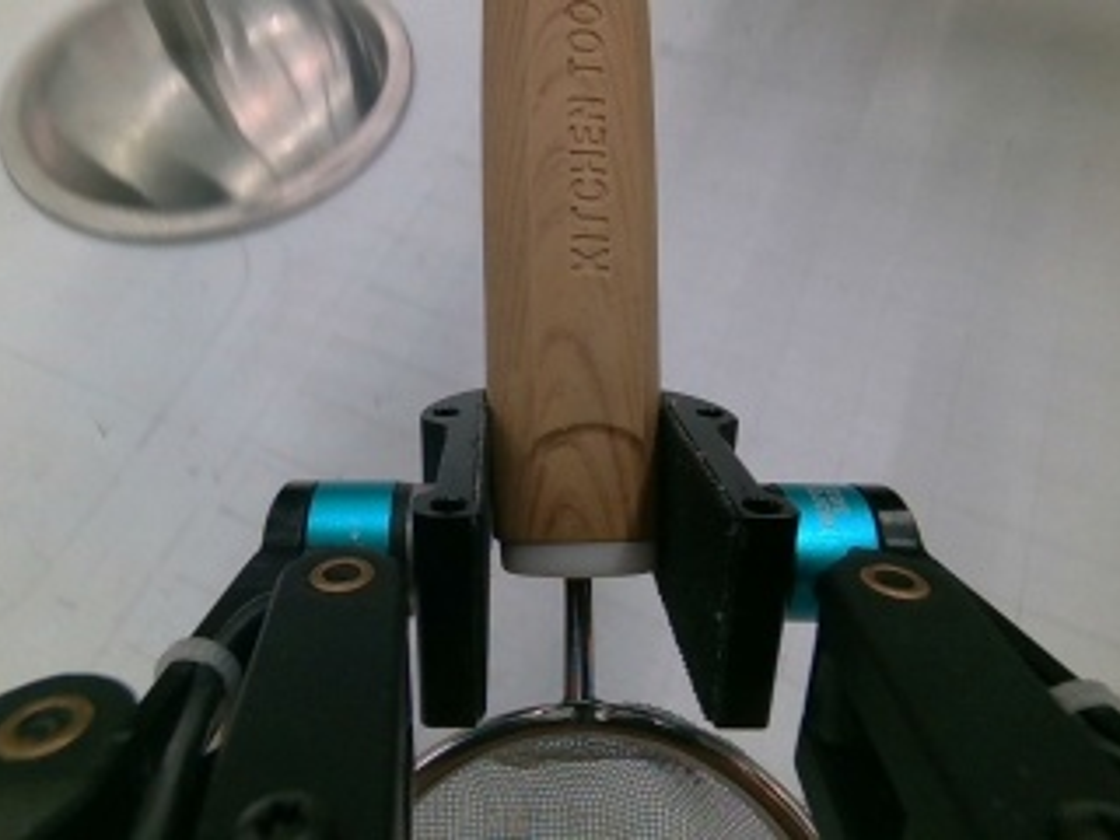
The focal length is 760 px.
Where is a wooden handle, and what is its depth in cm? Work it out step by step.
Location: (565, 47)
Edge pixels: (488, 278), (652, 278)
Size in pixels = 652 - 488 = 164 px
Physical size ~ 2.1 cm
Depth = focal length * physical size / size in pixels = 760 * 2.1 / 164 = 9.7 cm
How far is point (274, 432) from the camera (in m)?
0.209
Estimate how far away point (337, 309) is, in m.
0.228
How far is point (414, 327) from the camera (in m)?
0.224
